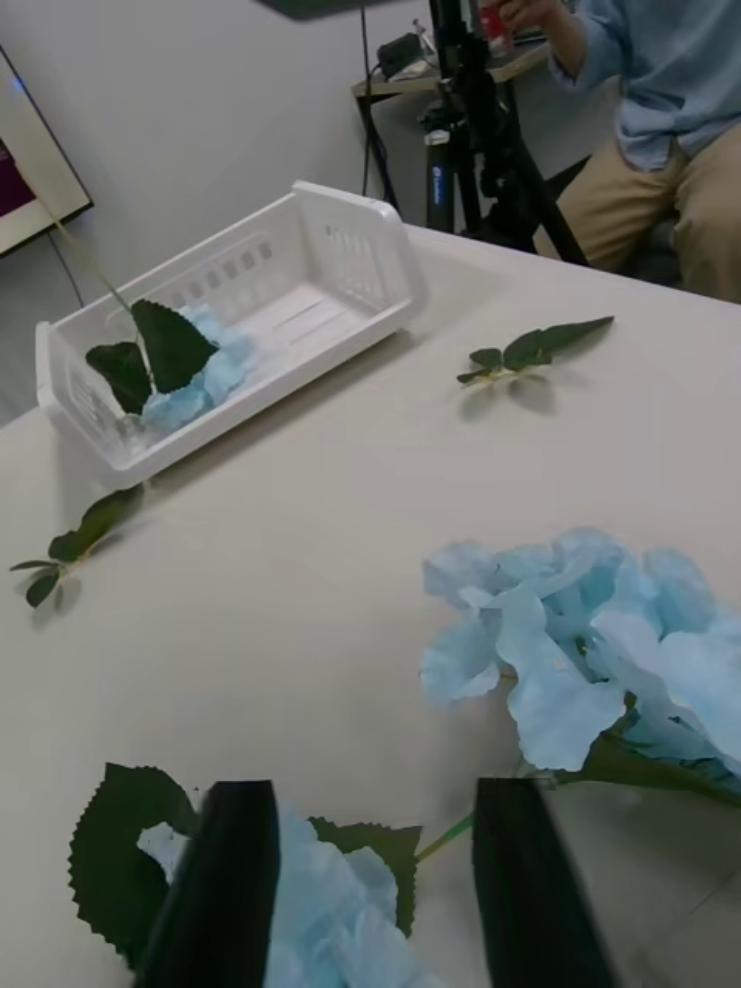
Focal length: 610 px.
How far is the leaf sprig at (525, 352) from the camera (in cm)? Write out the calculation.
Actual span ≈ 14.4 cm
Edge pixels: (457, 377), (612, 322)
Span in pixels = √((612 - 457)² + (377 - 322)²) = 164 px
Distance = focal length × actual span / span in pixels = 610 × 14.4 / 164 = 53.6 cm
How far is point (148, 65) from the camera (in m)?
1.747
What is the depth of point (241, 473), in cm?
54.9
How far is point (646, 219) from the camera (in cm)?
131.1
